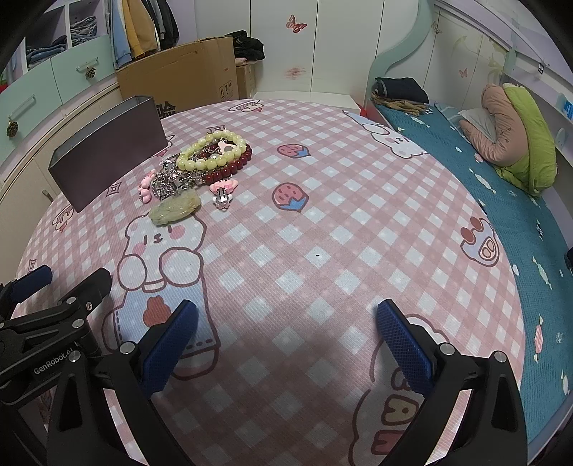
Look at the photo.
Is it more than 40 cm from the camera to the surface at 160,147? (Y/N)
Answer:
N.
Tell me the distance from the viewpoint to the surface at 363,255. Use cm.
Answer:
13.5 cm.
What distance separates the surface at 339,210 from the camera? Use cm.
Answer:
15.7 cm.
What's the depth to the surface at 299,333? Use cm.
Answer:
10.8 cm.
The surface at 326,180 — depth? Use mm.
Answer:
177 mm.
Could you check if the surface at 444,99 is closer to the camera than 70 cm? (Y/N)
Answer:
N.
